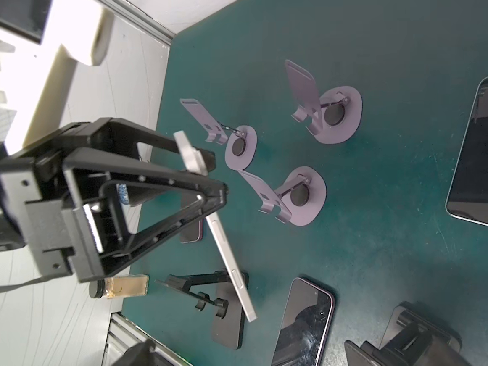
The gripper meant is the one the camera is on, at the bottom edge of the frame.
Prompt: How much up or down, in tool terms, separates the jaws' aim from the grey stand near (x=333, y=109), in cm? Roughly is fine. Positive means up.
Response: +1

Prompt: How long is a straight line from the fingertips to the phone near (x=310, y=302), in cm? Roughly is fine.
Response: 31

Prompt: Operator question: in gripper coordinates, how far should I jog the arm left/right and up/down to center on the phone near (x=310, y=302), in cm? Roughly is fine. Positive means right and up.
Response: (+3, -21)

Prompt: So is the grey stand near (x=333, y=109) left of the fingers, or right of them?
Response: right

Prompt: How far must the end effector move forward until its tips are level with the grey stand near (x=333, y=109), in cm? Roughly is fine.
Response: 37

